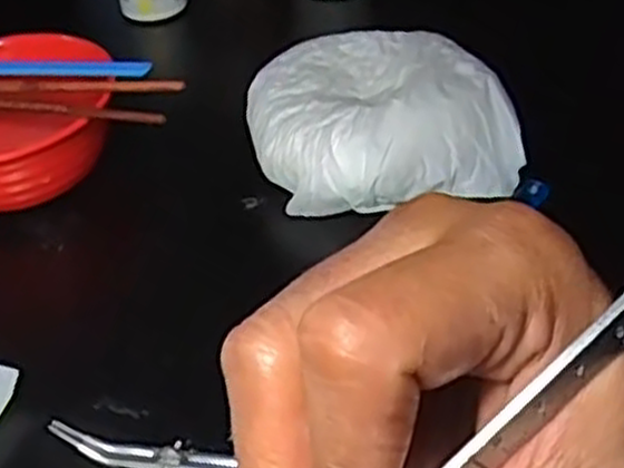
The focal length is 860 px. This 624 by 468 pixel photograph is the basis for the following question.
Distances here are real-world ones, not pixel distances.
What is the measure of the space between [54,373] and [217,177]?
12.6 cm

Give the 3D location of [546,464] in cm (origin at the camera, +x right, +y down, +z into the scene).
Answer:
(4.4, 4.3, 16.9)

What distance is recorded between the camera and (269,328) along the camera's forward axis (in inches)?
6.55

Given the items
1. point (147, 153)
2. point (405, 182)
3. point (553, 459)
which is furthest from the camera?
point (147, 153)

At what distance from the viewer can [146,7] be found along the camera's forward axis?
54.9 cm

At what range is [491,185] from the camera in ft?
1.331

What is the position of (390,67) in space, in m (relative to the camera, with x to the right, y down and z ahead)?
(0.040, -0.084, 0.431)

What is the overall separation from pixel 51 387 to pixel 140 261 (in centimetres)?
6.9

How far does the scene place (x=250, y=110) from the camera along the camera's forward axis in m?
0.428

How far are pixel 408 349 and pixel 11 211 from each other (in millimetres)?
314

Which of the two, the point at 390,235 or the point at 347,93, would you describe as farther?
the point at 347,93

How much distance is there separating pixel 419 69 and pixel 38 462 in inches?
9.54

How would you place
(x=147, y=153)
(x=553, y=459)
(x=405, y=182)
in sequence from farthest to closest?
(x=147, y=153) → (x=405, y=182) → (x=553, y=459)

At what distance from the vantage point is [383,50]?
0.444 m

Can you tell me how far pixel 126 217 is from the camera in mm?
421

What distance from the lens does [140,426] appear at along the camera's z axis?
1.061ft

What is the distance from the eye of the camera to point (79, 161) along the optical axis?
401mm

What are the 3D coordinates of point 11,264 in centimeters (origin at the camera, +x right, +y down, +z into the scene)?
(-14.2, 1.4, 41.0)

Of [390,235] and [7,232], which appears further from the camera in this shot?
[7,232]

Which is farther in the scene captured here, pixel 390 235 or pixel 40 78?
pixel 40 78

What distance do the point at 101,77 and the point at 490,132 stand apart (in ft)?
0.614

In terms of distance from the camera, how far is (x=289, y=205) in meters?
0.405

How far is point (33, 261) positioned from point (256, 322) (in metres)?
0.271
